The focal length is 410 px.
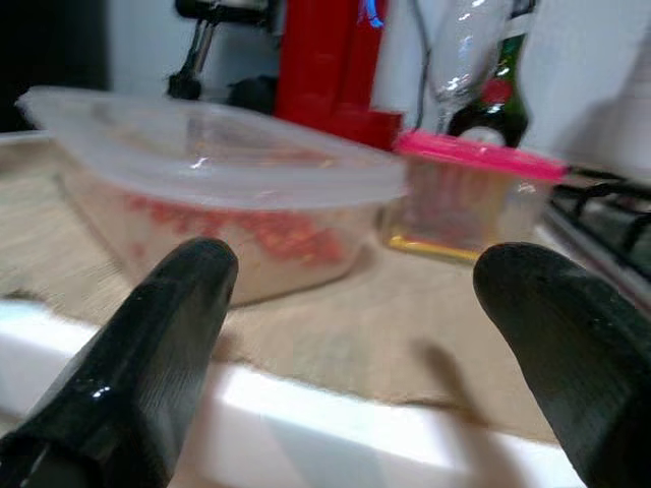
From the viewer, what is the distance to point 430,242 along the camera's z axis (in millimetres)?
236

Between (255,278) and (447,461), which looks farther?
(255,278)

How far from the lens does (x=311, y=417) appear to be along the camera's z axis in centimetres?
11.7

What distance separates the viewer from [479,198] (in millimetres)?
221

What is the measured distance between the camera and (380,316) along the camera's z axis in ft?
0.554

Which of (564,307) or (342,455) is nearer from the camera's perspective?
(564,307)

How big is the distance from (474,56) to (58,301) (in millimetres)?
497

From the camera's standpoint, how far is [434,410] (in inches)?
4.97

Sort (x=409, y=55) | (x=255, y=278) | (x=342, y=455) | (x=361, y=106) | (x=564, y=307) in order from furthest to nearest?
(x=409, y=55), (x=361, y=106), (x=255, y=278), (x=342, y=455), (x=564, y=307)

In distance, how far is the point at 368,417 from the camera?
0.119 metres

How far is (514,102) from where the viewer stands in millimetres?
482

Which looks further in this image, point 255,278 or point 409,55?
point 409,55

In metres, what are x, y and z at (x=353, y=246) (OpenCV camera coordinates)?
(0.013, 0.003, 0.190)

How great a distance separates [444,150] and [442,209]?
0.106 ft

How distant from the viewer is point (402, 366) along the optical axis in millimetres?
142

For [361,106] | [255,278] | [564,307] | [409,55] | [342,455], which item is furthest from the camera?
[409,55]

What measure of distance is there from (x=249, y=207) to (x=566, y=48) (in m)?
0.574

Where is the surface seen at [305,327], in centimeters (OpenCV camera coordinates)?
(-0.7, 3.3, 15.3)

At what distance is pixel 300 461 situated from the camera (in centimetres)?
11.2

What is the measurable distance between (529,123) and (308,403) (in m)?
0.494

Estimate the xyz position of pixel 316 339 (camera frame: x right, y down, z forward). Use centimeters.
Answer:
(-0.3, 3.6, 14.8)

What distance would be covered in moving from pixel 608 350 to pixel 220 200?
100 mm

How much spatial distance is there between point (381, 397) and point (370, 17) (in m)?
0.395
